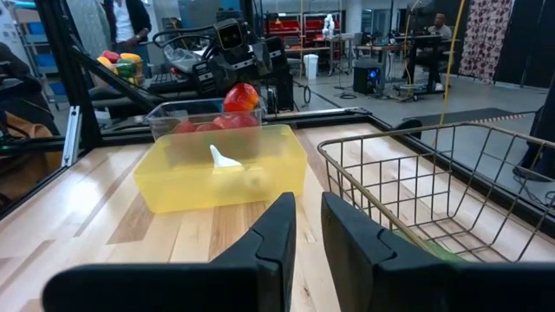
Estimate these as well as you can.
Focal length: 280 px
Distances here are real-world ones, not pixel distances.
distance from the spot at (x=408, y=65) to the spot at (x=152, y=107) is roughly 4.5 m
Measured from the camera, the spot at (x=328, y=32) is 4.5 m away.
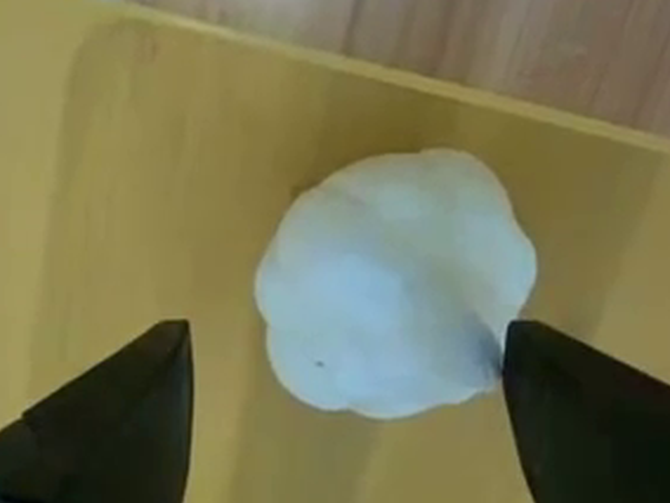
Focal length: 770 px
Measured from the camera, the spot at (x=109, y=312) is 0.2 m away.
